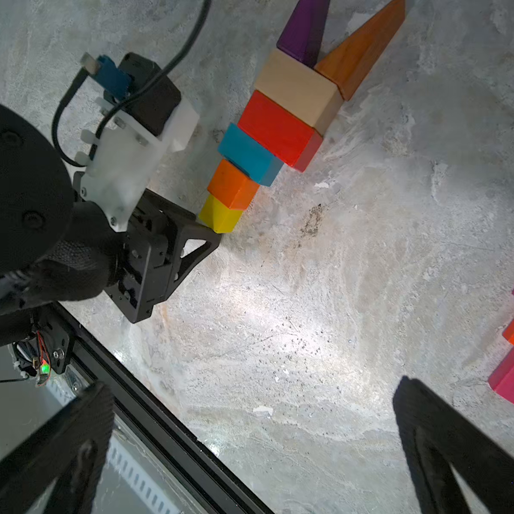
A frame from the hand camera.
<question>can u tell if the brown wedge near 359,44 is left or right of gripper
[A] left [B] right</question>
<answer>[B]</answer>
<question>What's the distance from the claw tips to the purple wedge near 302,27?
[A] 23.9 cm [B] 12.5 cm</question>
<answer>[A]</answer>
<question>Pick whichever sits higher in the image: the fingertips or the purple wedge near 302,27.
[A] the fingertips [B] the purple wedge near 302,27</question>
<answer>[B]</answer>
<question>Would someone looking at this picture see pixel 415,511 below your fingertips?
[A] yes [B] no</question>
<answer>[A]</answer>
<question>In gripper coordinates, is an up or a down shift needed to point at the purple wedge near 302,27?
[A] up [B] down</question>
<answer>[A]</answer>
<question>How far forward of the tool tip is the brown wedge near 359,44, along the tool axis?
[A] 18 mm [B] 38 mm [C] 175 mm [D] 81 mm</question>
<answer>[C]</answer>
